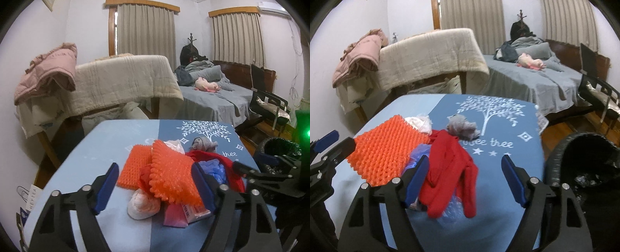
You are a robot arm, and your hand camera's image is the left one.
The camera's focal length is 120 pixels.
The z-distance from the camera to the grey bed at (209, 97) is 37.9 inches.
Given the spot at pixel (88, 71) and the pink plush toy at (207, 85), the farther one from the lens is the pink plush toy at (207, 85).
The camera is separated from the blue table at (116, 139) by 15.0 inches.
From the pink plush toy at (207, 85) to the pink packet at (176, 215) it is 52.0 inches.
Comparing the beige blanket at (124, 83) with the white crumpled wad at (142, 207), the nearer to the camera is the white crumpled wad.
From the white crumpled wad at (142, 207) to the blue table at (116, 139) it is 10.5 inches.
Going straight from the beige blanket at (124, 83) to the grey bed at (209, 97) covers 29.7 inches.
